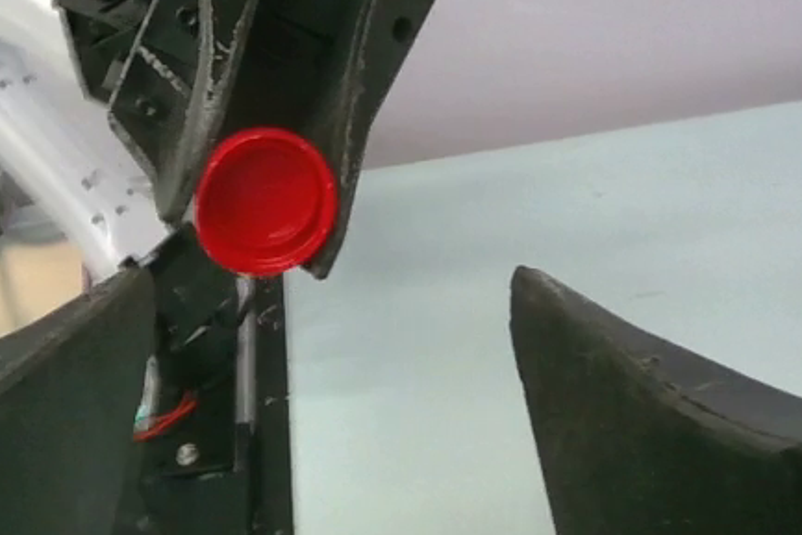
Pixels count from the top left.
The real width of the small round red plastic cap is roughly 1.2 in.
